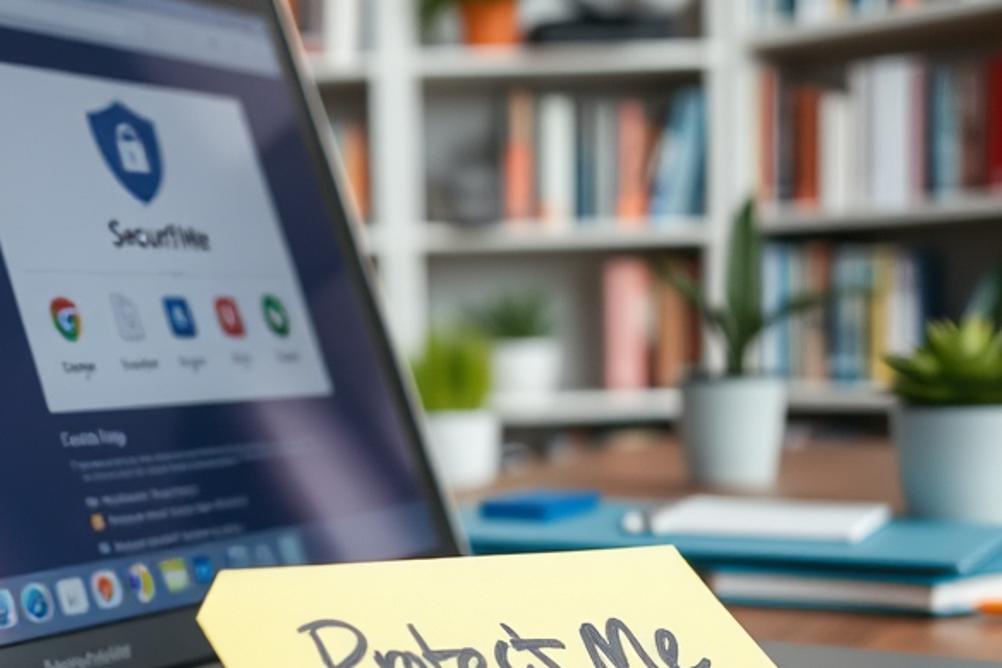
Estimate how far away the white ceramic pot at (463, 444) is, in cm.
134.3
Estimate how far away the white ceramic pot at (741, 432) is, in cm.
117.6
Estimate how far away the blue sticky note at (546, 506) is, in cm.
90.7
